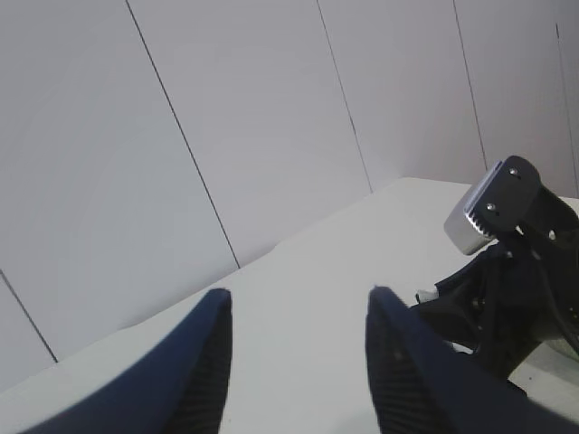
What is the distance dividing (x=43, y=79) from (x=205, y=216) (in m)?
0.400

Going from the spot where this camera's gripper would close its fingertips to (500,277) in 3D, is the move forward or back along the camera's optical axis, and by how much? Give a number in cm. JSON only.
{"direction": "forward", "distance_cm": 19.7}

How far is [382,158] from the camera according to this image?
116.5 cm

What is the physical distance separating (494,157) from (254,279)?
86.1cm

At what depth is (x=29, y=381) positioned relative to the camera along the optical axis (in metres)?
0.851

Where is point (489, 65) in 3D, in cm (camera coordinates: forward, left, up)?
(126.6, -56.3, 38.7)

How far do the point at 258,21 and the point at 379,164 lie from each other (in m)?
0.468

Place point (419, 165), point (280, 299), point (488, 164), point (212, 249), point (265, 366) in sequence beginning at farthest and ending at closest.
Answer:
point (488, 164) → point (419, 165) → point (212, 249) → point (280, 299) → point (265, 366)

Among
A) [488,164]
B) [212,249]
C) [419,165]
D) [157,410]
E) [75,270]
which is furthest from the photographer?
[488,164]

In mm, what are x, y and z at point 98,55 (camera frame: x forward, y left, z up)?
(828, 354, 272)

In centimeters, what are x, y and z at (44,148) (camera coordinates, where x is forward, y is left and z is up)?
(81.9, 44.8, 9.9)

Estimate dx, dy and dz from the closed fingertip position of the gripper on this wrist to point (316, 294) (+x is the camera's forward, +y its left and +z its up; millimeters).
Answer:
(678, -44, -133)

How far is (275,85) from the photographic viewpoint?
0.993m

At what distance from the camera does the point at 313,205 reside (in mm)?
1100

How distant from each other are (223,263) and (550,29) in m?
1.191

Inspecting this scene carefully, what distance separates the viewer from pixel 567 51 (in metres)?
1.404

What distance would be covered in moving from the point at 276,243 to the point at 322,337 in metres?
0.416

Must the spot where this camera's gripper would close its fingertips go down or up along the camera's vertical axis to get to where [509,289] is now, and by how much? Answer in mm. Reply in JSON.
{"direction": "down", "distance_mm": 28}

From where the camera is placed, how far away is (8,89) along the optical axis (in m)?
0.778

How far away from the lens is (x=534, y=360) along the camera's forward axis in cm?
51.3

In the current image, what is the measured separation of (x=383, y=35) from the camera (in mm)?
1089

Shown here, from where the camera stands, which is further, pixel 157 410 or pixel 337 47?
pixel 337 47

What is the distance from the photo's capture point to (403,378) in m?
0.087

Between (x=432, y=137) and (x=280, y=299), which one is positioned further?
(x=432, y=137)

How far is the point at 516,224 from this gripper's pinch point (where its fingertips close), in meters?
0.230

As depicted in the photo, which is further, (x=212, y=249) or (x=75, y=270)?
(x=212, y=249)

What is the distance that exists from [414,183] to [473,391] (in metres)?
1.112
